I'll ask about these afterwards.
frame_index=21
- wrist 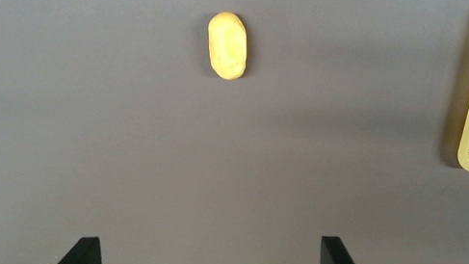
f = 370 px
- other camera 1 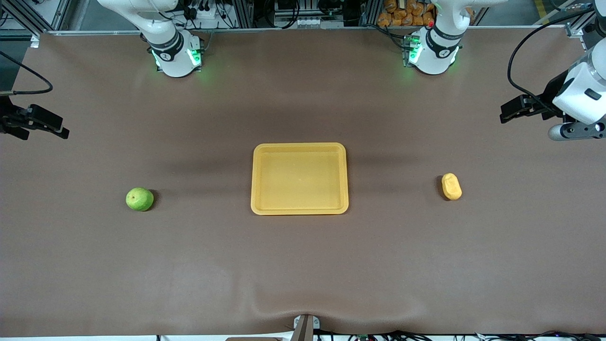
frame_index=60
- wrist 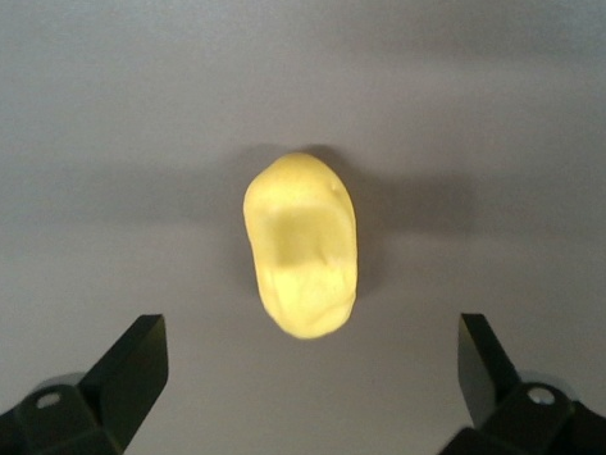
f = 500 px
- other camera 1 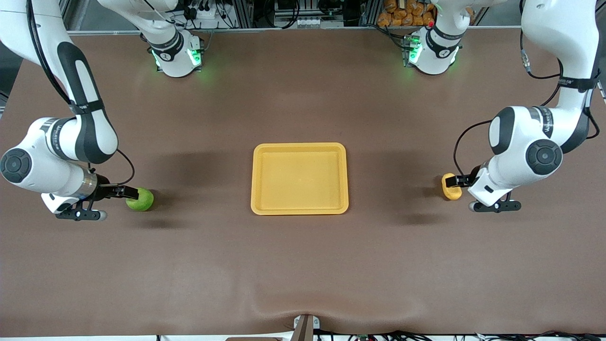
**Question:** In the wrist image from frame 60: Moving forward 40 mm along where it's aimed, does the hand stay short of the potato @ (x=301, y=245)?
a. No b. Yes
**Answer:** b

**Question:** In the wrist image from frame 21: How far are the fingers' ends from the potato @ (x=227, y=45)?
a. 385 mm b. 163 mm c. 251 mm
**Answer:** a

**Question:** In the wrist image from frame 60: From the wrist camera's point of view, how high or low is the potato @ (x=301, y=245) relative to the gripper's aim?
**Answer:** up by 18 mm

